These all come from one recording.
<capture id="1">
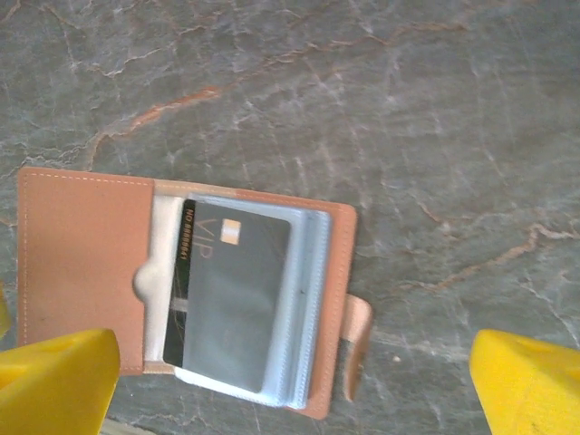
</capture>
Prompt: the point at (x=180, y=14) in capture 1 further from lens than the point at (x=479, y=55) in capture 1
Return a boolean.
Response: True

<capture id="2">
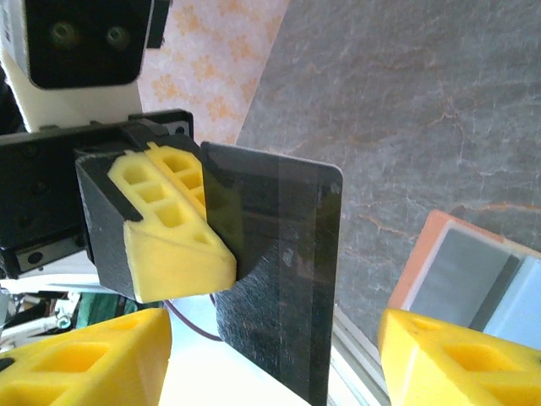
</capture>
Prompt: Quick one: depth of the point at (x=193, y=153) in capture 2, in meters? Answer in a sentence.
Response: The camera is 0.144m from the point at (x=193, y=153) in capture 2.

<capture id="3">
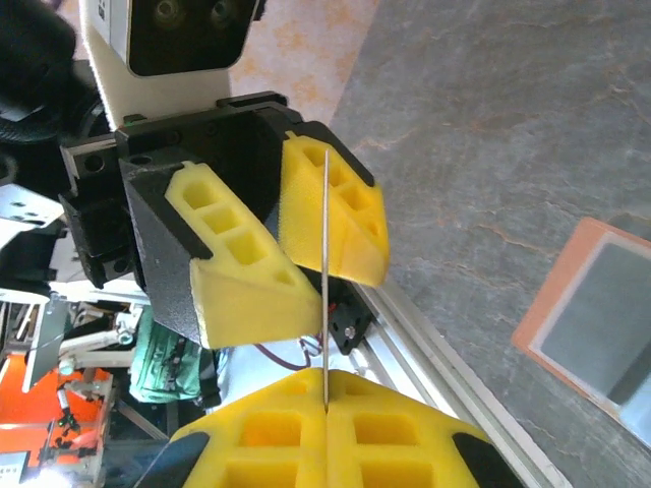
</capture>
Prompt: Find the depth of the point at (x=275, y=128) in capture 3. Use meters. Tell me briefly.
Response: 0.154m.

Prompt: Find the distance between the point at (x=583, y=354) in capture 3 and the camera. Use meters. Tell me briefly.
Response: Looks like 0.252m.

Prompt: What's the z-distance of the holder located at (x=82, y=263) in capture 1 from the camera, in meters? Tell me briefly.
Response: Around 0.178m.

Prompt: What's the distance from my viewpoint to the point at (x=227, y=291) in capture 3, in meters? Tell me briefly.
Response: 0.108m, roughly.

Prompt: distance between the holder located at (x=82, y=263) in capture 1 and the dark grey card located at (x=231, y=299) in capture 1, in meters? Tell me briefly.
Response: About 0.080m, straight-line.

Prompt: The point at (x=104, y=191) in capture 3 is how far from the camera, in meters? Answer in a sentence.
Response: That's 0.143m.

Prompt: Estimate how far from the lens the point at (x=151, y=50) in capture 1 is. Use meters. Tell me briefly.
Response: Somewhere near 0.180m.

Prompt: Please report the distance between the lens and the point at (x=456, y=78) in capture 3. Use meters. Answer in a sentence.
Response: The point at (x=456, y=78) in capture 3 sits about 0.432m away.

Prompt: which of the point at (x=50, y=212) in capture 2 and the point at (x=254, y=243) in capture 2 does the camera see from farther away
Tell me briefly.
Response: Farther: the point at (x=50, y=212) in capture 2

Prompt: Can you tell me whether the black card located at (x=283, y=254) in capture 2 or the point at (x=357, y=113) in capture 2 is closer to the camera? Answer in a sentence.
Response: It's the black card located at (x=283, y=254) in capture 2.

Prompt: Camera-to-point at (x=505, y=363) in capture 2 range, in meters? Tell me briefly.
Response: 0.064m, roughly.

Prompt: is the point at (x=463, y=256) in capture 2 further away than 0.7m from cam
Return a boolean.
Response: False

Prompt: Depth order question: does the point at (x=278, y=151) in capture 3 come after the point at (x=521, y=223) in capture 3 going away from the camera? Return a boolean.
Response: False

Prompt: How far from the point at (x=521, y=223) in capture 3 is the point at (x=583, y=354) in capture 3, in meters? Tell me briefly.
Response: 0.115m or so.

